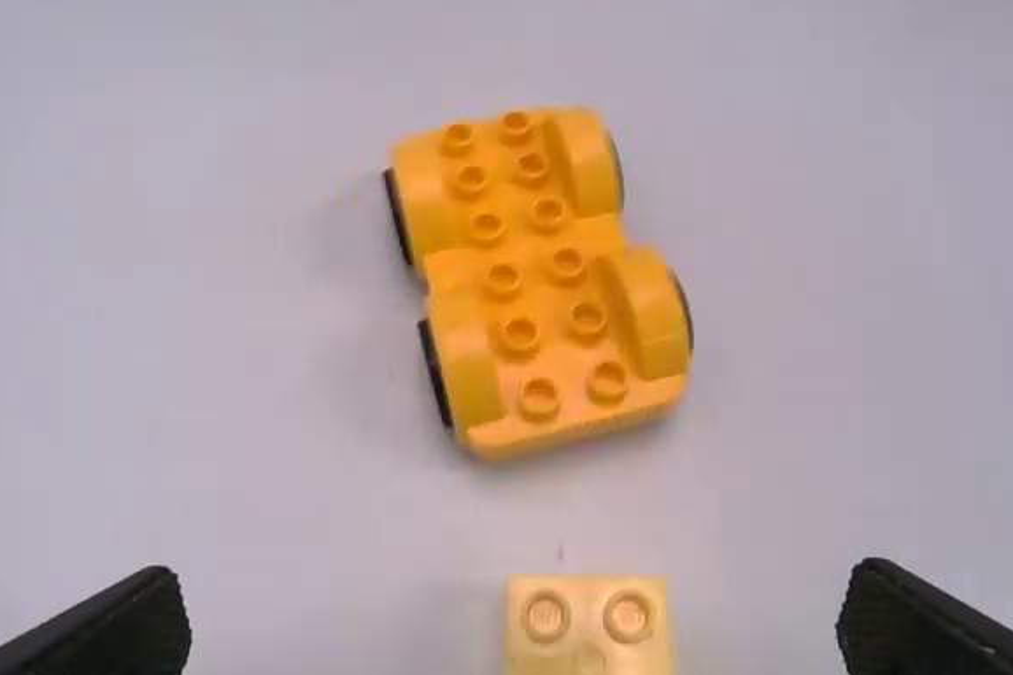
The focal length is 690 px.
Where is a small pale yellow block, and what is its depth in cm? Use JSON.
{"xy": [591, 672], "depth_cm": 12.7}
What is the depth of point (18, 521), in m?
0.16
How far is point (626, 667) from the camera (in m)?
0.13
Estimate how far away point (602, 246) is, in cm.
17.3
